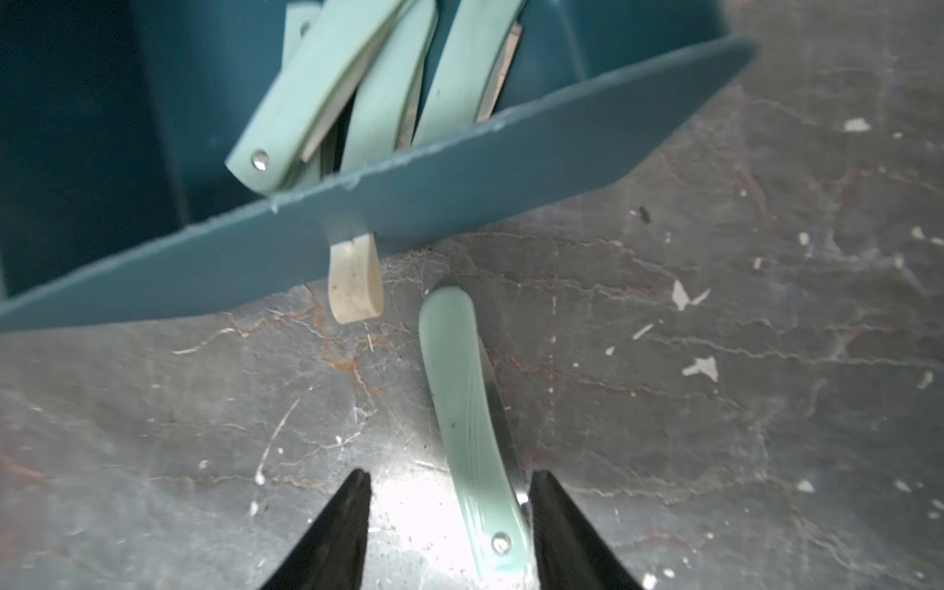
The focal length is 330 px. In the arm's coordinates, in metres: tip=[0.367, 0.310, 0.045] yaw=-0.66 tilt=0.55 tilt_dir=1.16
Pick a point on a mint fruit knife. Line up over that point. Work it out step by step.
Mint fruit knife: at (468, 409)
Spot straight below the gripper: (467, 448)
Error right in the image ≈ 0.000 m
Error up in the image ≈ 0.013 m
Image right, in the arm's axes = (cos(yaw), sin(yaw)) = (cos(-0.66), sin(-0.66)) = (0.790, -0.613)
Image up, in the arm's axes = (-sin(yaw), cos(yaw)) = (0.613, 0.790)
Move = error right · image right + error up · image up = 0.000 · (0.790, -0.613) + 0.013 · (0.613, 0.790) = (0.008, 0.010) m
New position = tip + move = (0.367, 0.310) + (0.008, 0.010) = (0.375, 0.320) m
Length of the move = √(0.008² + 0.010²) = 0.013 m
Lined up before the move (within 0.02 m)? 0.013 < 0.02, so yes
